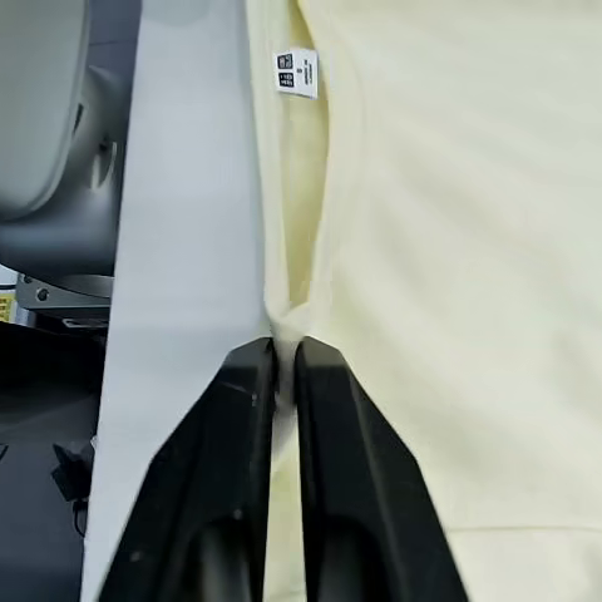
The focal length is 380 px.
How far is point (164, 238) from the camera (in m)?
0.16
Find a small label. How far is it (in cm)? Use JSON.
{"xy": [297, 72], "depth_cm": 15.1}
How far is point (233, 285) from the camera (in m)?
0.15
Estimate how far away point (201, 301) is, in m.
0.15
